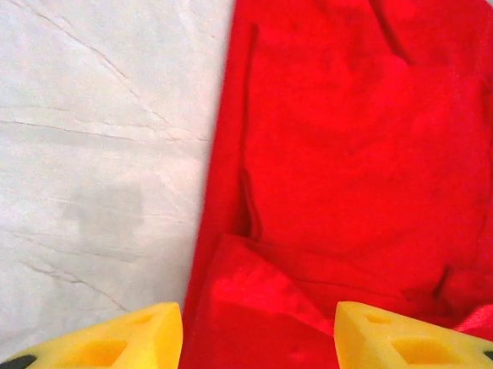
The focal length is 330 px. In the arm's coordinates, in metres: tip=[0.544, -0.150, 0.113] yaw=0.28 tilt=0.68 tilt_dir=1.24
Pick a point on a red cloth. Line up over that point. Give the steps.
Red cloth: pixel (372, 143)
Going straight down, the gripper lands at: (188, 277)
Gap right in the picture ≈ 0.110 m
Gap up in the picture ≈ 0.076 m
Picture right, in the arm's axes = (cos(yaw), sin(yaw)) = (cos(0.28), sin(0.28)) = (0.961, 0.276)
Picture up, in the arm's axes = (-sin(yaw), cos(yaw)) = (-0.276, 0.961)
Move = gap right × picture right + gap up × picture up = 0.110 × (0.961, 0.276) + 0.076 × (-0.276, 0.961) = (0.085, 0.103) m
Goal = tip + move = (0.544, -0.150) + (0.085, 0.103) = (0.629, -0.047) m
Length of the move = √(0.085² + 0.103²) = 0.134 m
Already lined up (within 0.02 m)? 0.134 ≥ 0.02, so no
